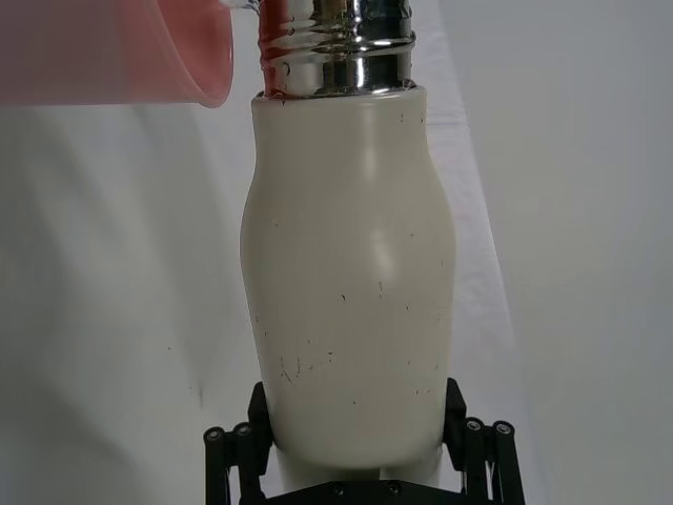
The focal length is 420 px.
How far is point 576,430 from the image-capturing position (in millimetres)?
521

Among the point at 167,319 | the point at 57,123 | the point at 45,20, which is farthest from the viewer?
the point at 167,319

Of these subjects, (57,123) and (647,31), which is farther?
(647,31)

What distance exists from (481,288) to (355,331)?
45.7 cm

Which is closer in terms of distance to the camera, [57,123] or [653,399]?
[57,123]

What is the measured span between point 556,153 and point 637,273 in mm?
201

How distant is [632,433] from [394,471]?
544 millimetres

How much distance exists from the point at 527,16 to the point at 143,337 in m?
0.723

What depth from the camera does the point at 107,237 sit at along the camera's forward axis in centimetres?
20.0

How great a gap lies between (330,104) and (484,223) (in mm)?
518

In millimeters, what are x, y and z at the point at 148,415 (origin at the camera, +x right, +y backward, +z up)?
(-103, -222, -84)

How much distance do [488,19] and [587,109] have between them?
0.217 metres

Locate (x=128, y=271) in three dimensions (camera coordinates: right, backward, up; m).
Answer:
(-0.110, -0.215, -0.007)

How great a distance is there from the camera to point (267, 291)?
0.115 metres

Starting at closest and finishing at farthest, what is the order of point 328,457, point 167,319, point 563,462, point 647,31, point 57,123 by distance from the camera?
1. point 328,457
2. point 57,123
3. point 167,319
4. point 563,462
5. point 647,31

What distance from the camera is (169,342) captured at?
253 millimetres

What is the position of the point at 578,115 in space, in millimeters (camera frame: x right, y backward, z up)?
(354, -608, 213)

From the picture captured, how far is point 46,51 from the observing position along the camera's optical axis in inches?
3.59

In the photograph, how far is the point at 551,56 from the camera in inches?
24.80

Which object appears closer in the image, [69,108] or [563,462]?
[69,108]

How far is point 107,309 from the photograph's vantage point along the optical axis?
195mm

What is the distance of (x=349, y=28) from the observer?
93 mm

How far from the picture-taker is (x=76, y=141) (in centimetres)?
18.2
